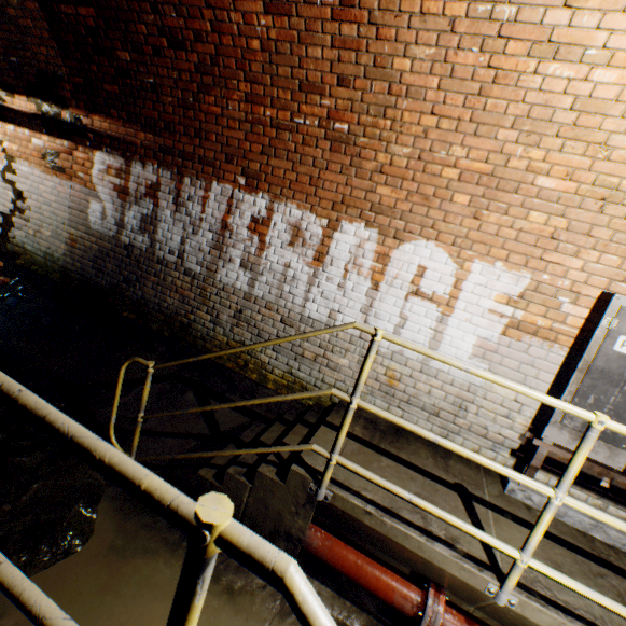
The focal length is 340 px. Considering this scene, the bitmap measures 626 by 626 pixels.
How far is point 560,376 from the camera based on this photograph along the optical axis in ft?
10.1

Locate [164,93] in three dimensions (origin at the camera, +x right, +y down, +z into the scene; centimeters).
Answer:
(-172, -255, 386)

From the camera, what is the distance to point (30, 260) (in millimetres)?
5486

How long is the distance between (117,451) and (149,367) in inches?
98.3

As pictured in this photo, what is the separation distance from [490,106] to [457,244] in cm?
112

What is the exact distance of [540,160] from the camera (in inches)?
107

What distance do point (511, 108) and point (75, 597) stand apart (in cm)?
461

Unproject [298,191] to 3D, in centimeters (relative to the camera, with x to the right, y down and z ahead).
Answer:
(-15, -132, 368)

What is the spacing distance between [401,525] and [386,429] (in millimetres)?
1202

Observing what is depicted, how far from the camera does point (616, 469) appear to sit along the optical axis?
3.07 meters

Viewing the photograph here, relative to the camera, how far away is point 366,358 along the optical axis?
229 centimetres

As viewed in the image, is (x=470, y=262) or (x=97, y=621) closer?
(x=97, y=621)

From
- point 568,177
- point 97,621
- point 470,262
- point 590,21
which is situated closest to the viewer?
point 590,21

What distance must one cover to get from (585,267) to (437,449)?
6.95ft

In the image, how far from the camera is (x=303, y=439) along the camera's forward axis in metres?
3.31

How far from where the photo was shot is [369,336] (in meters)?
3.73

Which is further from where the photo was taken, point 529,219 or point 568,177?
point 529,219

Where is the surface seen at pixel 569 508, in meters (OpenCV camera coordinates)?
(2.19, 1.66, 3.07)

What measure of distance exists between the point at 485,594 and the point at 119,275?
521 centimetres

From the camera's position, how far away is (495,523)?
277 centimetres

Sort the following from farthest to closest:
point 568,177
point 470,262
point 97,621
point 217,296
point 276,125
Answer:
point 217,296 → point 276,125 → point 470,262 → point 568,177 → point 97,621

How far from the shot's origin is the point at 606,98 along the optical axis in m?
2.33

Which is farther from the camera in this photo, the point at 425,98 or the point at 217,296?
the point at 217,296
